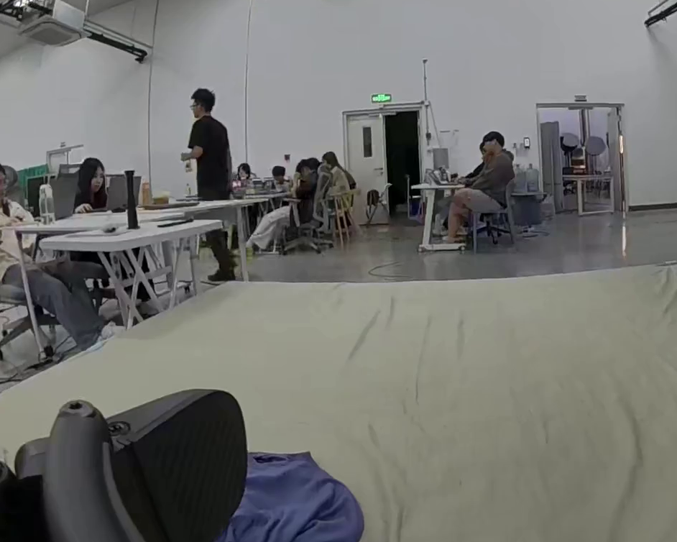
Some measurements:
1. The spot at (639, 492) vs the spot at (479, 295), which is nearer the lens?
The spot at (639, 492)
2. Give an estimate of the distance between the spot at (542, 260) and the spot at (479, 295).
9.5 ft
3. does the spot at (458, 248) sit closer to the lens than the spot at (542, 260) does
No
4. When you look at this picture and think about how far things are from the camera, which would you say is nearer, the spot at (175, 144) or the spot at (673, 64)?
The spot at (673, 64)
